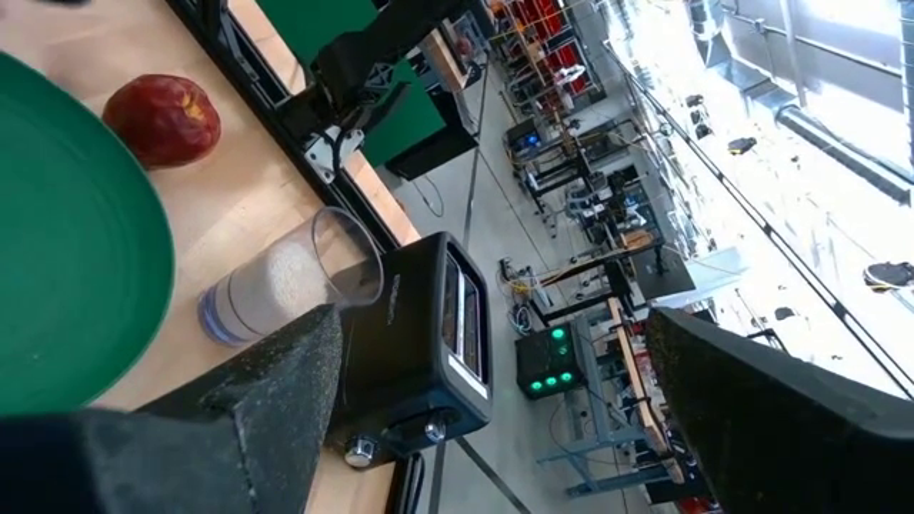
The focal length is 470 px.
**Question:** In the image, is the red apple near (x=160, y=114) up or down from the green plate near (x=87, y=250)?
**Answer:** Up

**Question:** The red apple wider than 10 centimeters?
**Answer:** No

